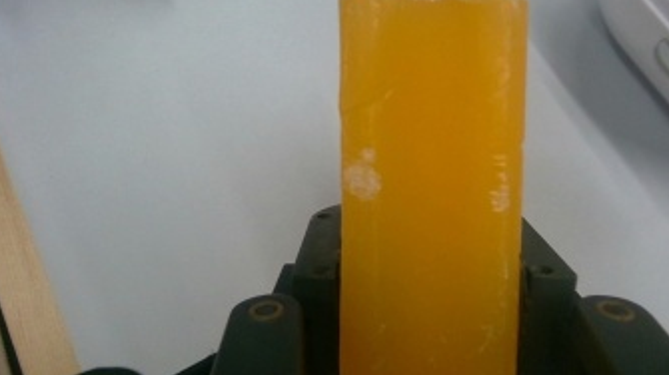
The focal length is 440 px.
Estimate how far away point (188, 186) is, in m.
0.19
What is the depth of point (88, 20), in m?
0.20
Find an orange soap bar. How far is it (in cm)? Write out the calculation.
Position in the image: (434, 46)
Edges: (342, 217), (520, 217)
Apparent span = 520 - 342 = 178 px
Actual span ≈ 3.0 cm
Depth = focal length × actual span / apparent span = 440 × 3.0 / 178 = 7.4 cm
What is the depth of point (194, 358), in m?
0.18
